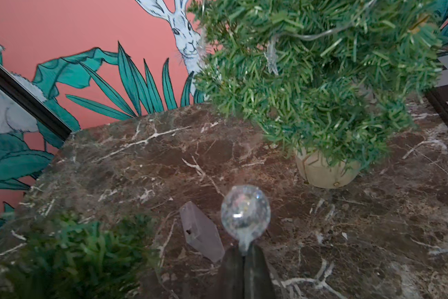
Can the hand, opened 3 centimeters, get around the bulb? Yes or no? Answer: yes
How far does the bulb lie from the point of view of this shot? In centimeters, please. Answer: 8.8 centimeters.
